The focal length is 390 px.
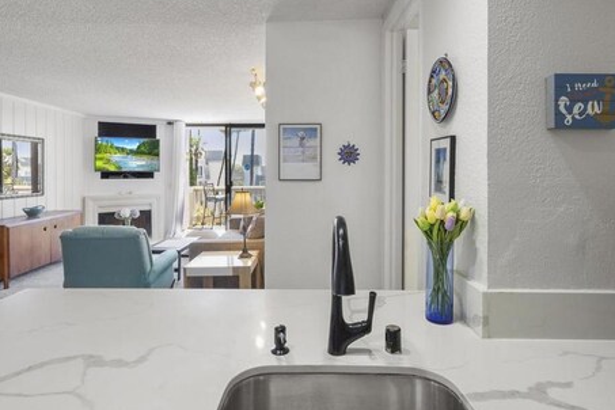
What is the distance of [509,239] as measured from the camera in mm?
1041

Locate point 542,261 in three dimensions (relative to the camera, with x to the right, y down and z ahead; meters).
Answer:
(0.61, 0.14, 1.05)

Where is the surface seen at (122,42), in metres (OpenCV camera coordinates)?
(-1.36, -1.20, 2.74)

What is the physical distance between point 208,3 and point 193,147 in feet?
19.1

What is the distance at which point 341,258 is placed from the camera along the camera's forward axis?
873mm

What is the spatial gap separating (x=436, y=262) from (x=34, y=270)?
5.58 meters

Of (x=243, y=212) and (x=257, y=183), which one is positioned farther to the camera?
(x=257, y=183)

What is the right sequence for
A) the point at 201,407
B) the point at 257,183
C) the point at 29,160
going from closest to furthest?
1. the point at 201,407
2. the point at 29,160
3. the point at 257,183

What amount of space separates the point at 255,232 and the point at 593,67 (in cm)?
354

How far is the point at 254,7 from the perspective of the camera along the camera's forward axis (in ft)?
7.08

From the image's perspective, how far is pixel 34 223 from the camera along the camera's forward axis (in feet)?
15.7

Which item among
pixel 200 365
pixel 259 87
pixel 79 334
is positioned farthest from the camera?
pixel 259 87

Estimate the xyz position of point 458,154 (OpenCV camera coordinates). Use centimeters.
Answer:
(47, -16, 122)

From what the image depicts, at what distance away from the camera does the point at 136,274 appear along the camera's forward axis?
303cm

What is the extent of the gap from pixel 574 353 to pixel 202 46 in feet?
9.33

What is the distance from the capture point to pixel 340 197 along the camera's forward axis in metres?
2.49

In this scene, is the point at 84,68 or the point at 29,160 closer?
the point at 84,68

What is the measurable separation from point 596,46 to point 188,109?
555 centimetres

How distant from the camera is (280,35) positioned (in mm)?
2402

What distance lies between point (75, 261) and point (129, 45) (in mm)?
1682

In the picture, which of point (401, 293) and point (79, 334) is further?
point (401, 293)

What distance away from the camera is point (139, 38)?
2.65 m

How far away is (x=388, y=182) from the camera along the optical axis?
2331 millimetres
